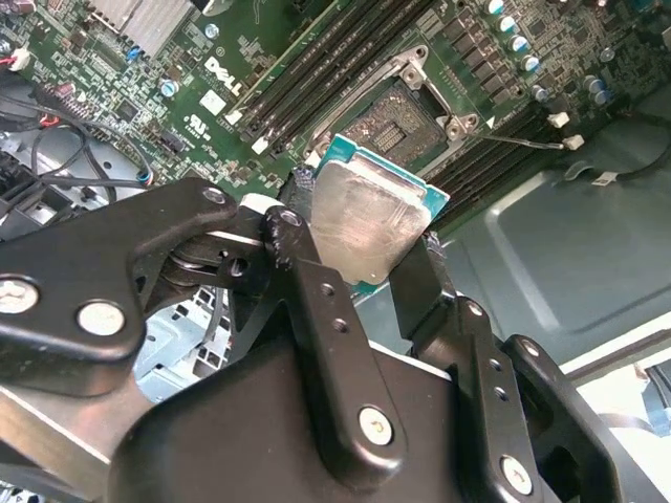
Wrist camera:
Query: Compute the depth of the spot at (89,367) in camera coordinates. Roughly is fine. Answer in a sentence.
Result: The camera is 56 mm from the spot at (89,367).
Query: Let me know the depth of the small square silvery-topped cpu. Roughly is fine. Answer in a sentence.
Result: The camera is 143 mm from the small square silvery-topped cpu.
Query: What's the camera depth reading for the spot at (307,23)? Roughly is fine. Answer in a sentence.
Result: I'd estimate 240 mm.
